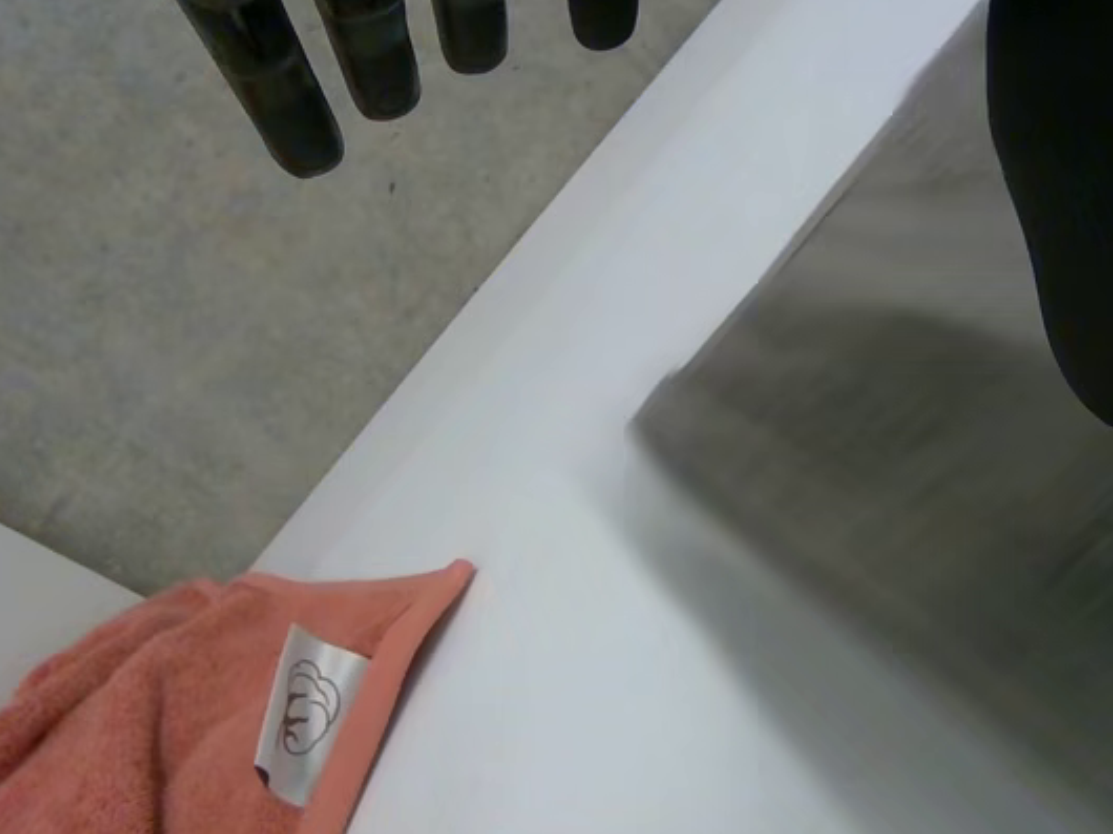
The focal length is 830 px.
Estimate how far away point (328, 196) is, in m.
0.61
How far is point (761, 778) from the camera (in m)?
0.17
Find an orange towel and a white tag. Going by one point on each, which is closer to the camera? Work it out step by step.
Orange towel: at (120, 751), depth ≈ 34.3 cm
White tag: at (299, 713), depth ≈ 28.1 cm
Compare the depths: 28.1 < 34.3
Closer to the camera: white tag
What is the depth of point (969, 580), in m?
0.16
